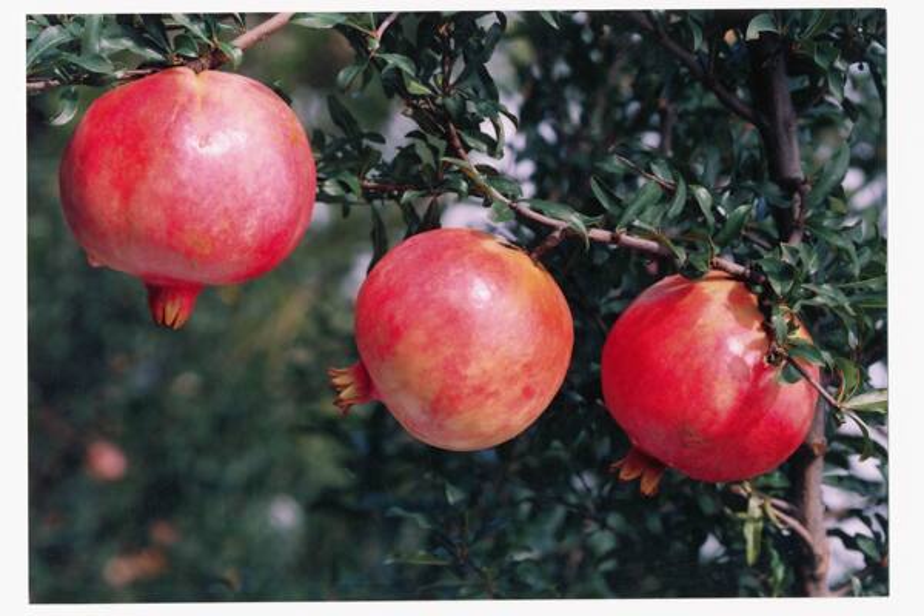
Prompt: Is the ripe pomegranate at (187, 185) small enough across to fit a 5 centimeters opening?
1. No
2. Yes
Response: 1

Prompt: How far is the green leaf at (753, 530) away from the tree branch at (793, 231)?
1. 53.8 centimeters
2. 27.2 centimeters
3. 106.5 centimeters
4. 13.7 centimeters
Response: 4

